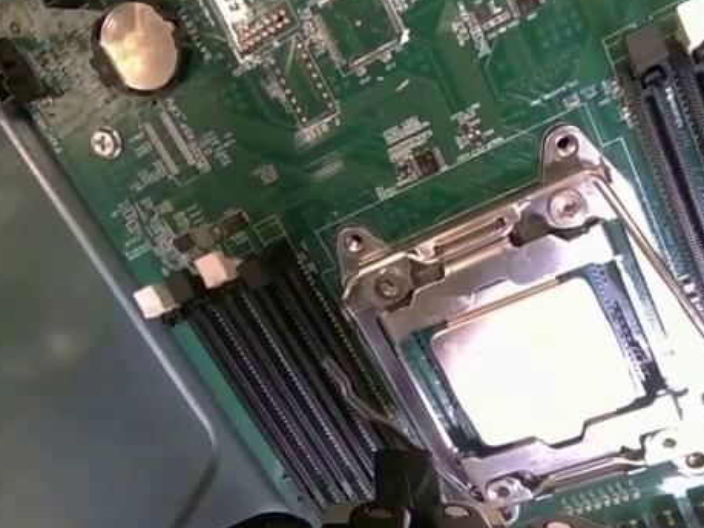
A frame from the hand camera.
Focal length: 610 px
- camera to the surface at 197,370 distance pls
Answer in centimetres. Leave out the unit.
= 18.0
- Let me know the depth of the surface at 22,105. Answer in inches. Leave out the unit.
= 6.3
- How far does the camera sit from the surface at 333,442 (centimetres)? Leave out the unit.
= 18.1
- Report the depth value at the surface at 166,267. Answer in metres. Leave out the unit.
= 0.172
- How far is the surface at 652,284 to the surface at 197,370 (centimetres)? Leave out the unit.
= 12.7
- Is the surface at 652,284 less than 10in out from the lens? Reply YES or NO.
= YES
